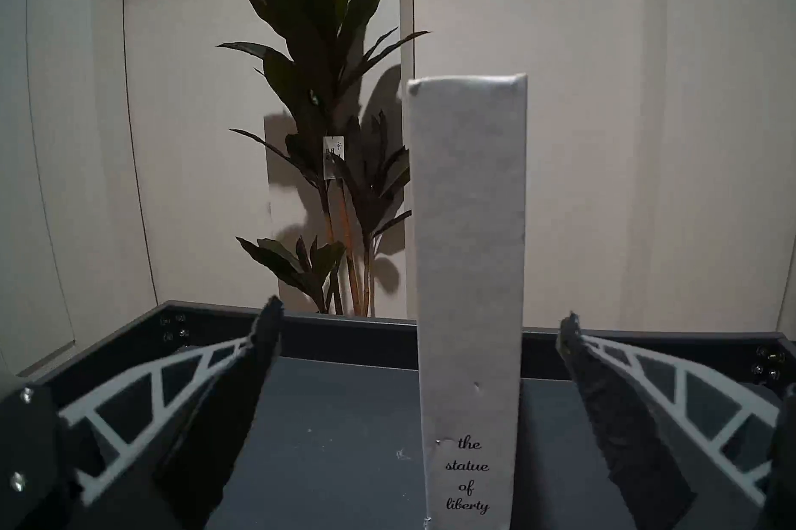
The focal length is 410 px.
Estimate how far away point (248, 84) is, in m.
1.549
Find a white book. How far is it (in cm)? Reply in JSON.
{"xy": [471, 333], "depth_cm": 15.5}
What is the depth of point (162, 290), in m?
1.866
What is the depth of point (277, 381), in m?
0.407
